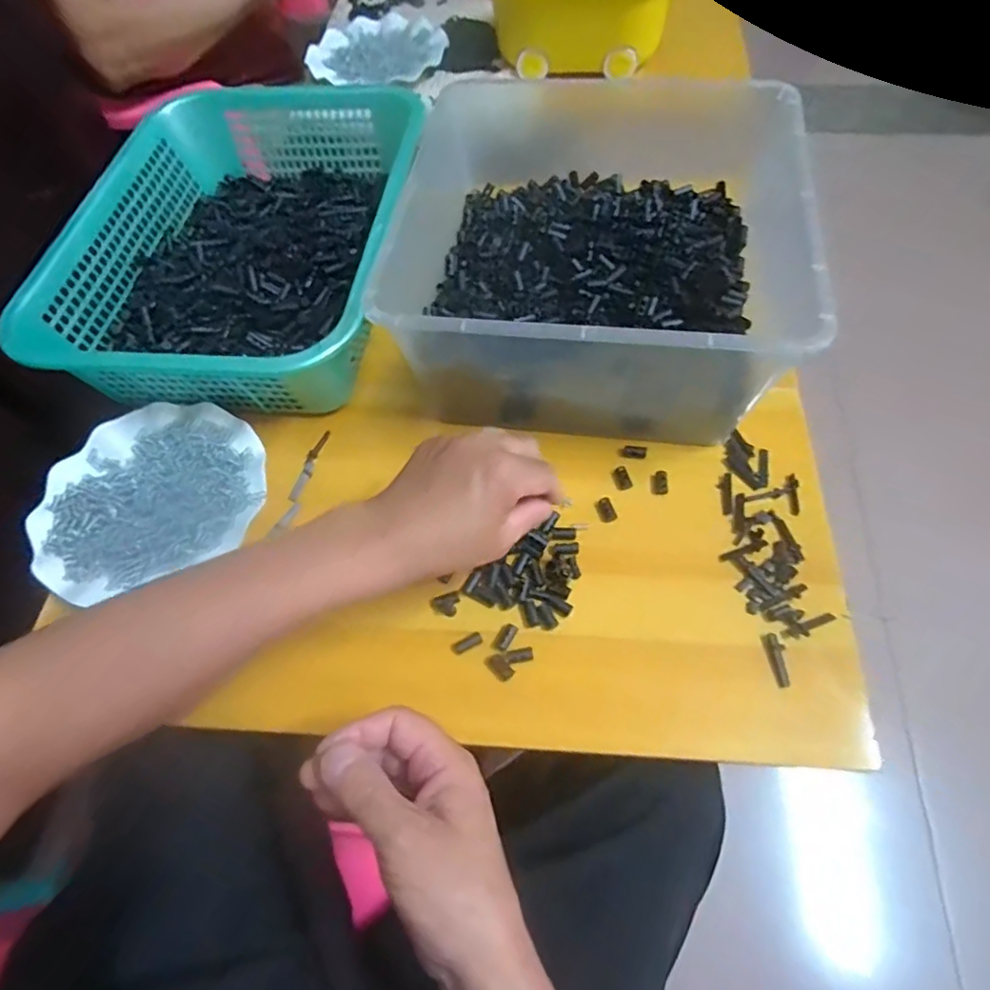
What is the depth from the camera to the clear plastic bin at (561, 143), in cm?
48.9
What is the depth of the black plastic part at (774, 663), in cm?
39.6
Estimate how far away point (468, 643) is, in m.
0.416
